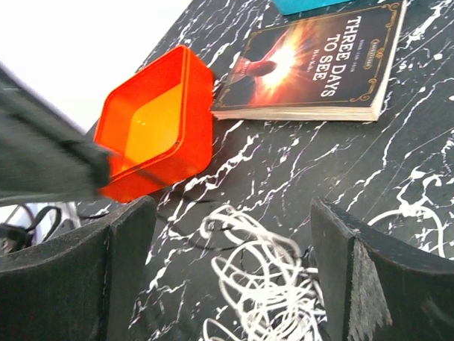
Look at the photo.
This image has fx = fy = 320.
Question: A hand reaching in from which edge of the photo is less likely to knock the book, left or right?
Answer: left

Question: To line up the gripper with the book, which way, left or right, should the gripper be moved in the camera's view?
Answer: right

